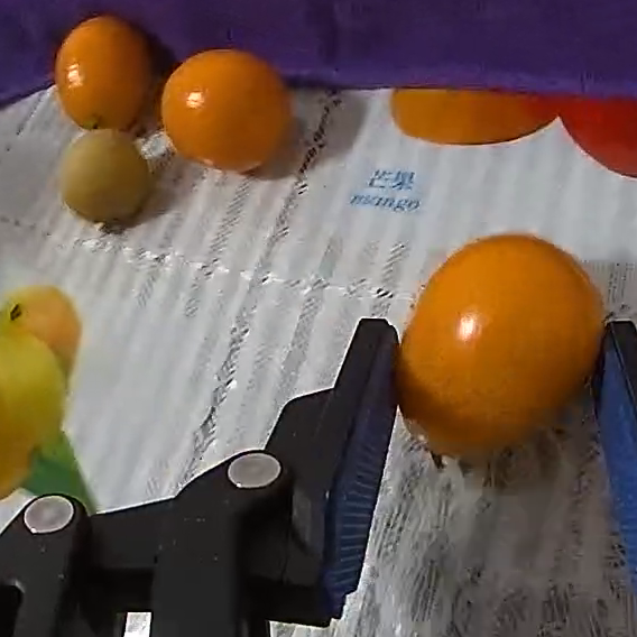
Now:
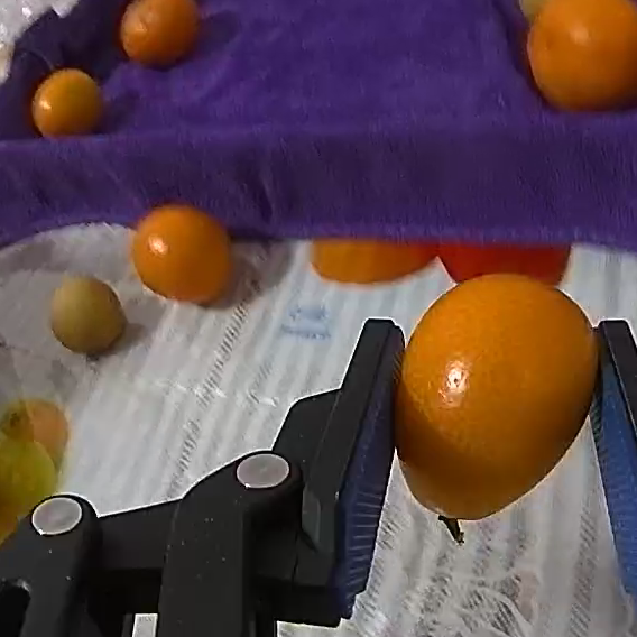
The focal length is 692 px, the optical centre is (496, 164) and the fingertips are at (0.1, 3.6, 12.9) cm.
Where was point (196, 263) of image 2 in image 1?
[243, 119]
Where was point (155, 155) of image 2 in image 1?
out of view
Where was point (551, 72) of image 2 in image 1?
out of view
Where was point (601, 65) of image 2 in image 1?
out of view
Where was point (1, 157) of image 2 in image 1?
out of view
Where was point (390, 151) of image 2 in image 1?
out of view
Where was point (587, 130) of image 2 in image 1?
out of view
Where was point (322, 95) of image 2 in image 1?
out of view
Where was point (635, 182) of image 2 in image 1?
out of view
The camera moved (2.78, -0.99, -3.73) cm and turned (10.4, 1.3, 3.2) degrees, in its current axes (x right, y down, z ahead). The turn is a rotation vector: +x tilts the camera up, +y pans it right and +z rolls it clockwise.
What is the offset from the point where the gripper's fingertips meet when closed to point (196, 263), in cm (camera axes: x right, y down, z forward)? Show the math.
Match in image 1: (243, 119)
Lens distortion: too large to triangulate
Depth ≈ 19.4 cm
Right of the camera ≈ -9.1 cm
Down from the camera ≈ 3.0 cm
From the fingertips = (right, down, depth) - fingertips = (-9.1, 3.0, 19.4) - (0.1, 3.6, 12.9) = (-9.2, -0.6, 6.5) cm
Between the fingers? no
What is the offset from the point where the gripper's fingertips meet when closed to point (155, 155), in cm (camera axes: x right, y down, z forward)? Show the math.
Match in image 1: out of view, so can't triangulate
Depth ≈ 21.0 cm
Right of the camera ≈ -11.3 cm
Down from the camera ≈ -0.3 cm
From the fingertips = (right, down, depth) - fingertips = (-11.3, -0.3, 21.0) - (0.1, 3.6, 12.9) = (-11.4, -3.9, 8.1) cm
Between the fingers? no
